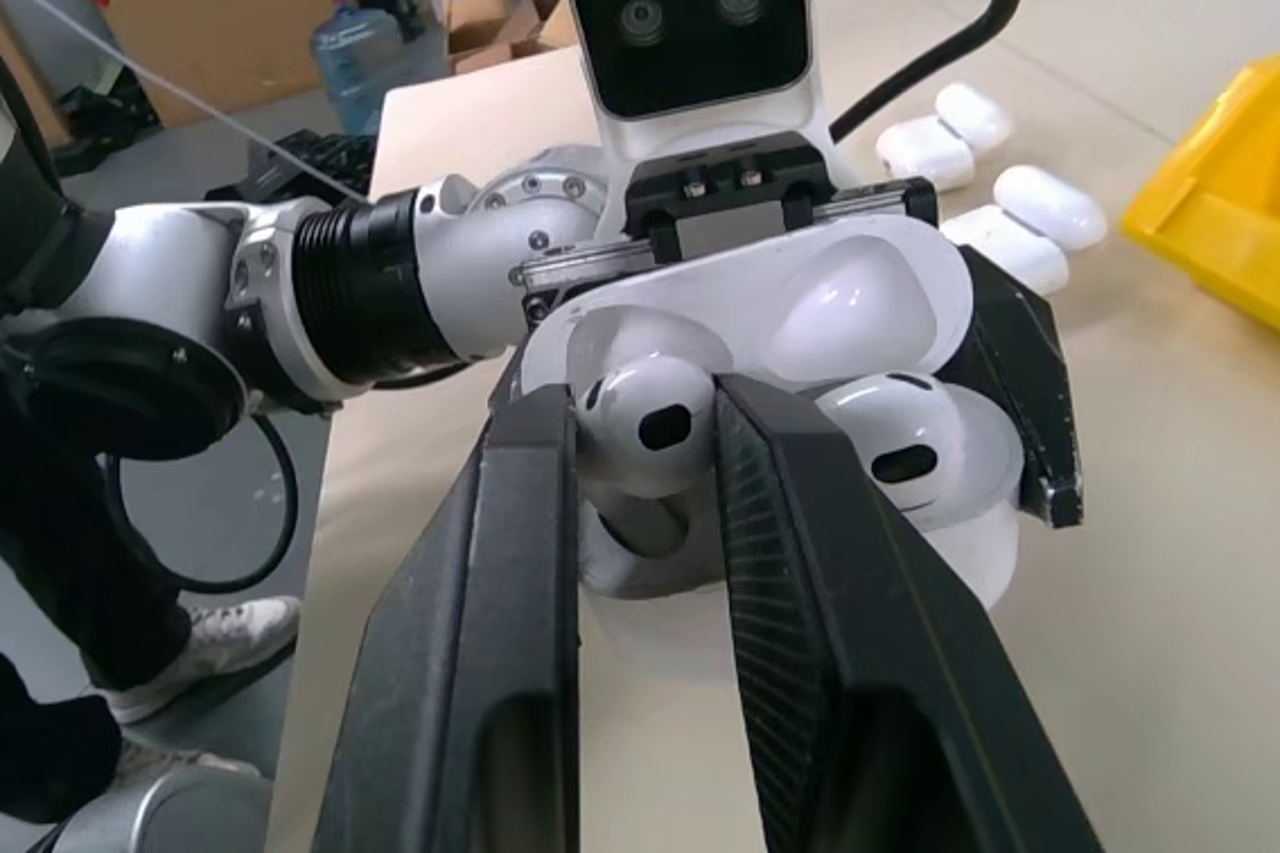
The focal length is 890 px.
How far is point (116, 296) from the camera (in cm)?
24.8
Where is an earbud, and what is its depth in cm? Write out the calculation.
Location: (644, 418)
Endpoints: (645, 357), (645, 497)
Apparent size = 497 - 357 = 140 px
True size ≈ 1.6 cm
Distance from the camera = focal length × true size / apparent size = 890 × 1.6 / 140 = 10.2 cm
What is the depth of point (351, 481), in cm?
34.6
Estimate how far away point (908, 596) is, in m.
0.06
